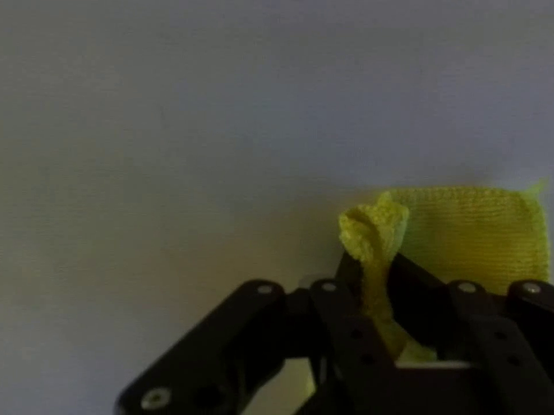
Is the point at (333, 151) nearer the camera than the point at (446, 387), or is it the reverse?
The point at (446, 387).
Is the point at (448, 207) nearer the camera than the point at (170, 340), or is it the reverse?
The point at (448, 207).
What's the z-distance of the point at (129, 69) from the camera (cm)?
The depth is 15.2cm.
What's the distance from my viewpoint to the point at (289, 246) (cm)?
Depth: 17.0cm.
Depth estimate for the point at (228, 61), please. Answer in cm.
The depth is 14.9cm.
